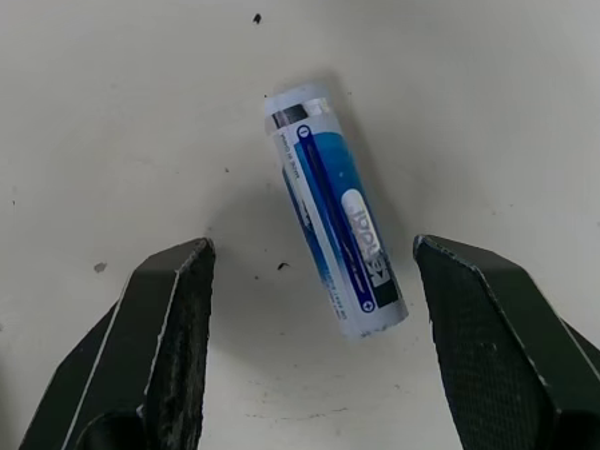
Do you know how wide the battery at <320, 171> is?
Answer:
Best guess: 1.3 centimetres.
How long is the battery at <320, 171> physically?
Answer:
It's about 4.9 centimetres long.
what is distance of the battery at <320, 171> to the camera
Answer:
Estimated at 9.6 centimetres.
